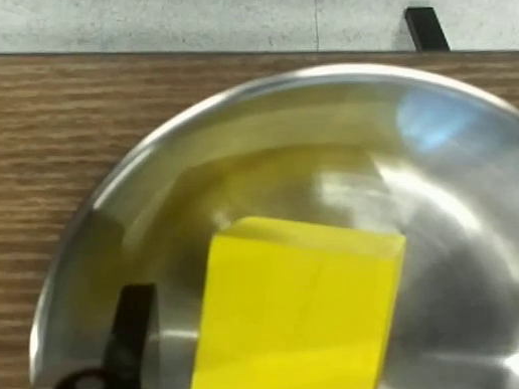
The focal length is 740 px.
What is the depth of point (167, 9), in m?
0.851
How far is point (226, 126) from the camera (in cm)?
16.2
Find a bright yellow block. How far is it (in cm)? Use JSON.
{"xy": [303, 277], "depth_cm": 15.3}
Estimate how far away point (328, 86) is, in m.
0.156
